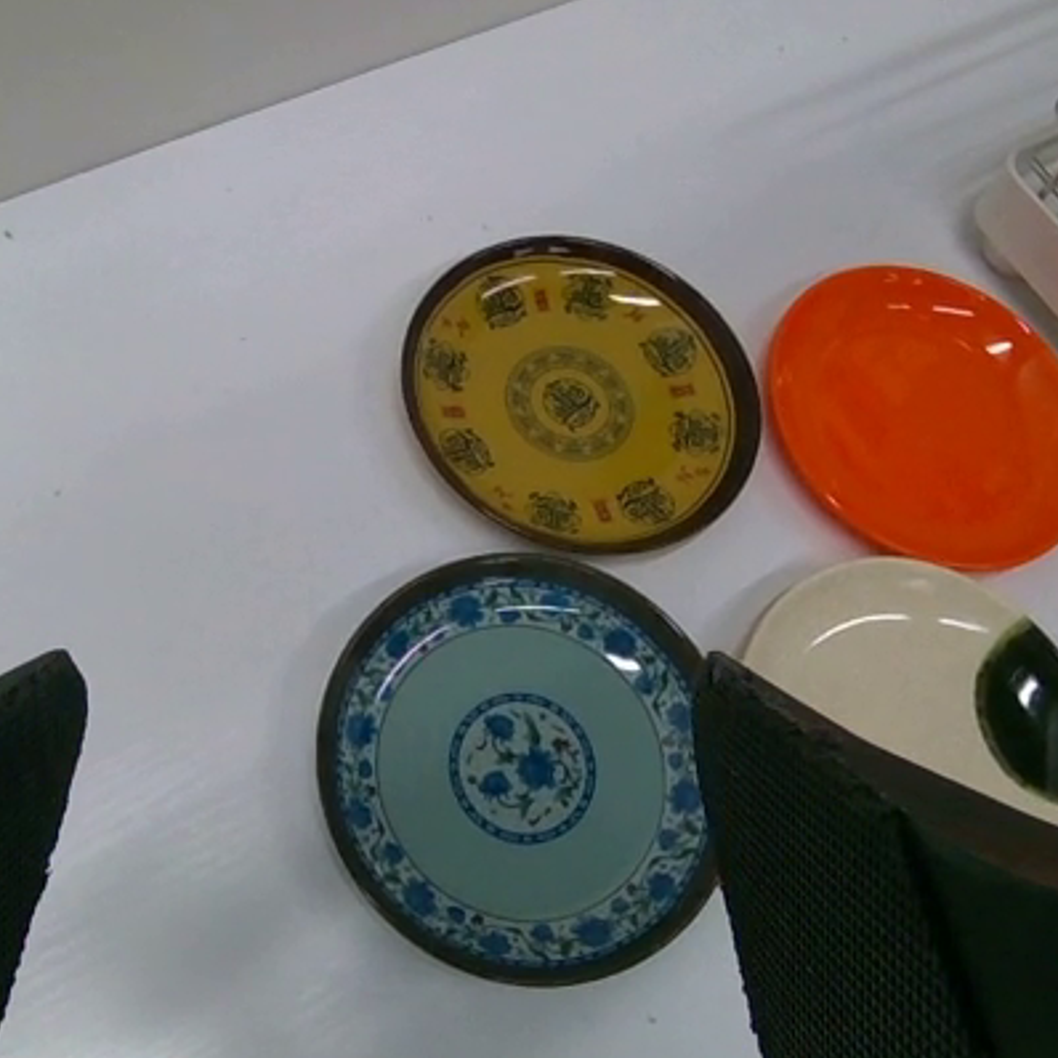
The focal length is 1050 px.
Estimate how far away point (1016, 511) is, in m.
0.444
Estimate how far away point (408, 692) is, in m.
0.377
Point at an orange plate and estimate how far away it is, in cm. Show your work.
Position in the image: (934, 423)
Endpoints: (804, 293), (1054, 543)
Span in the image = √((1054 - 804)² + (543 - 293)²) = 354 px
Physical span ≈ 15.0 cm
Distance = focal length × physical span / span in the image = 1050 × 15.0 / 354 = 44.5 cm
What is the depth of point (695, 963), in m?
0.357
